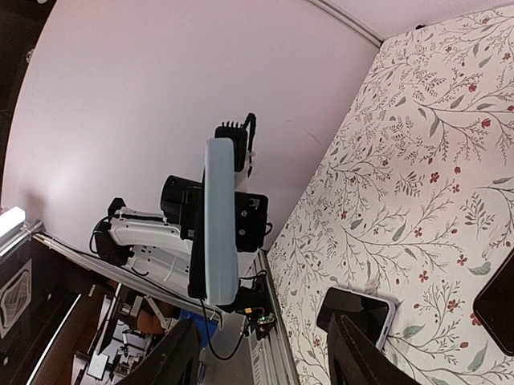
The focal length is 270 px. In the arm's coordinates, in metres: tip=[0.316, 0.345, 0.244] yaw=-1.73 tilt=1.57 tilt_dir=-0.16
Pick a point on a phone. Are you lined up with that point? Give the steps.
Phone: pixel (372, 313)
Spot straight below the gripper: (493, 366)
Error right in the picture ≈ -0.093 m
Error up in the picture ≈ 0.150 m
Picture right, in the arm's axes = (cos(yaw), sin(yaw)) = (cos(-1.73), sin(-1.73)) = (-0.159, -0.987)
Picture up, in the arm's axes = (-sin(yaw), cos(yaw)) = (0.987, -0.159)
Move = error right × picture right + error up × picture up = -0.093 × (-0.159, -0.987) + 0.150 × (0.987, -0.159) = (0.163, 0.068) m
Goal = tip + move = (0.316, 0.345) + (0.163, 0.068) = (0.479, 0.413) m
Distance to move = √(0.163² + 0.068²) = 0.177 m
Lined up (within 0.02 m)? 0.177 ≥ 0.02, so no
